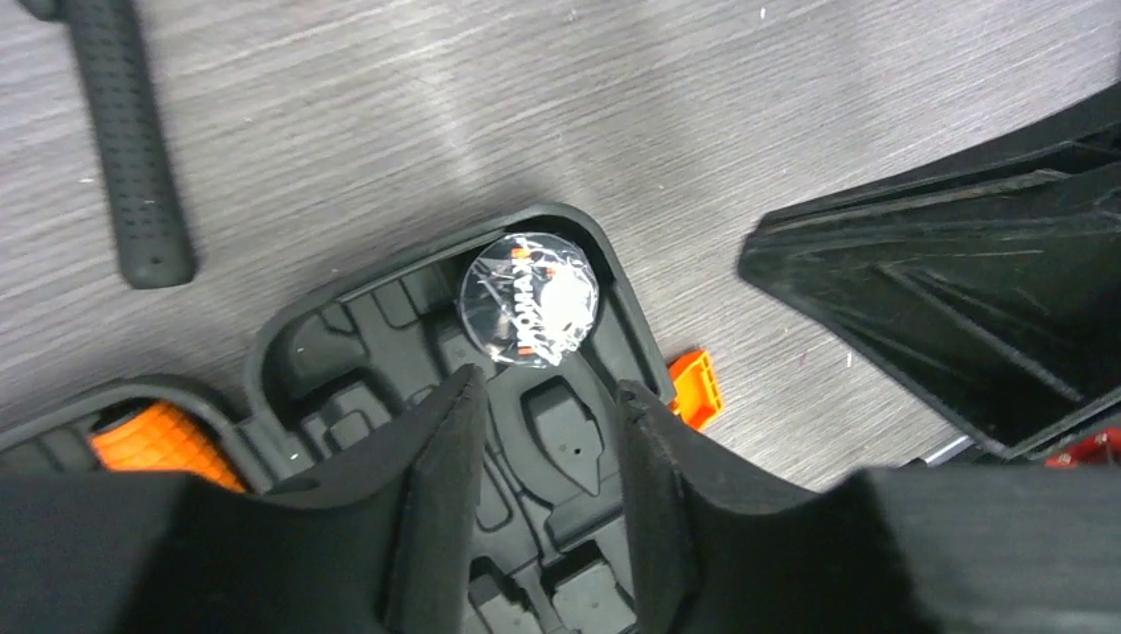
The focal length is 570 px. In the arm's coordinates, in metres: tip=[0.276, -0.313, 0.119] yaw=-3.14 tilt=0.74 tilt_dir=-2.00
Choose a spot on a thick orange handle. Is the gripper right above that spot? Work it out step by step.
Thick orange handle: pixel (157, 443)
Where the gripper would land: (480, 326)
Gap right in the picture ≈ -0.109 m
Gap up in the picture ≈ -0.030 m
Picture right, in the arm's axes = (cos(yaw), sin(yaw)) = (cos(-3.14), sin(-3.14)) = (-1.000, -0.002)
Picture up, in the arm's axes = (-sin(yaw), cos(yaw)) = (0.002, -1.000)
Move = gap right × picture right + gap up × picture up = -0.109 × (-1.000, -0.002) + (-0.030) × (0.002, -1.000) = (0.109, 0.030) m
Target = tip + move = (0.276, -0.313) + (0.109, 0.030) = (0.385, -0.283) m
Distance to move = √(0.109² + 0.030²) = 0.113 m
Lined up (within 0.02 m)? 0.113 ≥ 0.02, so no
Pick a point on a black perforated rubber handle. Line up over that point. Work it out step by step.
Black perforated rubber handle: pixel (150, 227)
Where the gripper would land: (480, 326)
Gap right in the picture ≈ -0.106 m
Gap up in the picture ≈ 0.039 m
Picture right, in the arm's axes = (cos(yaw), sin(yaw)) = (cos(-3.14), sin(-3.14)) = (-1.000, -0.002)
Picture up, in the arm's axes = (-sin(yaw), cos(yaw)) = (0.002, -1.000)
Move = gap right × picture right + gap up × picture up = -0.106 × (-1.000, -0.002) + 0.039 × (0.002, -1.000) = (0.106, -0.039) m
Target = tip + move = (0.276, -0.313) + (0.106, -0.039) = (0.382, -0.352) m
Distance to move = √(0.106² + (-0.039)²) = 0.113 m
Lined up before the move (within 0.02 m)? 0.113 ≥ 0.02, so no
